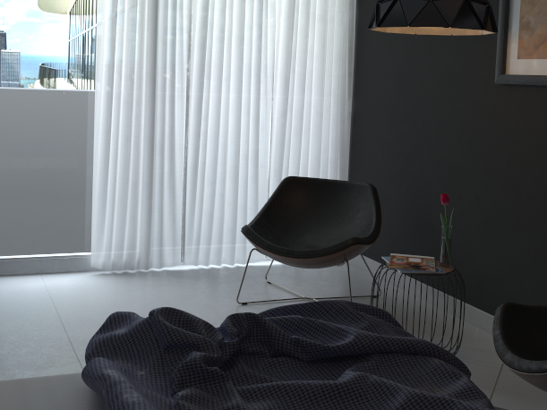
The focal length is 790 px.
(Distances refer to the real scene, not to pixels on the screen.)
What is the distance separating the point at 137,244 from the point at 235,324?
121 inches

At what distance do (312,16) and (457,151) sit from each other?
1.56m

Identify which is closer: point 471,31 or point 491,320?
point 471,31

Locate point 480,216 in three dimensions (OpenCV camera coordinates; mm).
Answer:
(1133, 58, 4375)

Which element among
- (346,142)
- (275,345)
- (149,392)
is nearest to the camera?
(149,392)

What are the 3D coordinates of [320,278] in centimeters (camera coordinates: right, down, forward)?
(31, 48, 531)

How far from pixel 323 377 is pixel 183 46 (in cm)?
343

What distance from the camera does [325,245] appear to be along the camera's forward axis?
4828 mm

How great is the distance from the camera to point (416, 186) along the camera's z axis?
195 inches

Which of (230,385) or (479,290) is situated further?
(479,290)

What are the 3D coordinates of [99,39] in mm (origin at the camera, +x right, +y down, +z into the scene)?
(-1097, -1042, 4909)

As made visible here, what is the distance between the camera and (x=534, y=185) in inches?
156

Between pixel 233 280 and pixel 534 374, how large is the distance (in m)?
2.71

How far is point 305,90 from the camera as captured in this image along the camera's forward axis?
555 cm

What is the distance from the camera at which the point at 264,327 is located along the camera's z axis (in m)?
2.26

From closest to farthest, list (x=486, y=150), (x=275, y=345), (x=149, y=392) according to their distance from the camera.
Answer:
(x=149, y=392) < (x=275, y=345) < (x=486, y=150)

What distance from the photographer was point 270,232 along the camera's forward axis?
4.85 metres

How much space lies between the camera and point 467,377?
2.09 metres

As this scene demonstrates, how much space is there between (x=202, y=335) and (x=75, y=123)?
3230mm

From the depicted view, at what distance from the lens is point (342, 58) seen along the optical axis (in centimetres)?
554

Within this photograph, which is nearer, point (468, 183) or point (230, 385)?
point (230, 385)

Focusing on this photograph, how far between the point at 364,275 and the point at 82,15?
2546mm

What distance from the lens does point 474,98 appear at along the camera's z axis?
4372 mm
